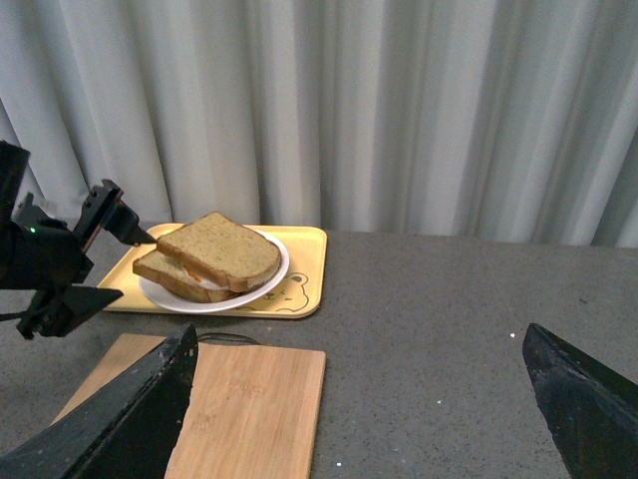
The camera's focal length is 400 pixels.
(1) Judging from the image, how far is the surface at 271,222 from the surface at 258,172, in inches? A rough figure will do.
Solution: 4 inches.
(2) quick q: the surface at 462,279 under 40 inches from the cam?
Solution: Yes.
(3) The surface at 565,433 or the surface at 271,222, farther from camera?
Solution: The surface at 271,222.
